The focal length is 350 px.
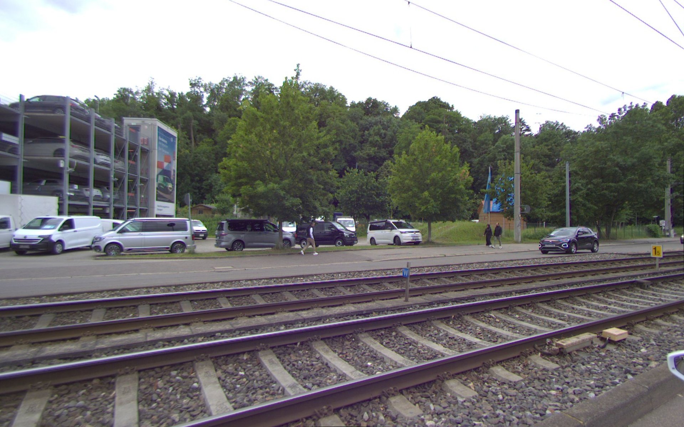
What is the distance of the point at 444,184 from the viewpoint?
80.6ft

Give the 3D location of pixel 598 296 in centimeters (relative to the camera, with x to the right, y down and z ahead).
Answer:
(520, 159, 718)

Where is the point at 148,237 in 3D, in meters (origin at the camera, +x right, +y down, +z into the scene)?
(-10.41, 1.08, 18.56)

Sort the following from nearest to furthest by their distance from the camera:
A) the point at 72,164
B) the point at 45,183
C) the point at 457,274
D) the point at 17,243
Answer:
the point at 457,274 → the point at 17,243 → the point at 45,183 → the point at 72,164

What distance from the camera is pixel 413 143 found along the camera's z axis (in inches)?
1028

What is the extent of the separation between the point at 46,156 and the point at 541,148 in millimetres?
83552

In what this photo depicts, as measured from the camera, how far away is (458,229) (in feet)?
111

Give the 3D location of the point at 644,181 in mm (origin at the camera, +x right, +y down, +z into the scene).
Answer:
(29487, -3289, 34494)

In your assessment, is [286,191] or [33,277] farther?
[286,191]

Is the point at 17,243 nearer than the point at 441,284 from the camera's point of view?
No

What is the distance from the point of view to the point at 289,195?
64.4 feet

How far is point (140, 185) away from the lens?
34.1 meters

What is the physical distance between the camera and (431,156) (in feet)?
85.4

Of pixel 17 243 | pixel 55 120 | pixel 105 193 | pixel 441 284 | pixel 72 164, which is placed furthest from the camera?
pixel 105 193

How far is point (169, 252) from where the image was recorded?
17933 mm

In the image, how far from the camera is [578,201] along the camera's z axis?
36483mm

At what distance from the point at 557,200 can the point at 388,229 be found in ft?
72.5

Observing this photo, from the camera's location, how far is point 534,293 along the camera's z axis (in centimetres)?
677

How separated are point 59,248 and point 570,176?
142 feet

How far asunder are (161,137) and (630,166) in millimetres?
48988

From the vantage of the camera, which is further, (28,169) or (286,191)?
(28,169)

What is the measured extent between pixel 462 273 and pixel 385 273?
280 cm

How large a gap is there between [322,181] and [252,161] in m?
4.09
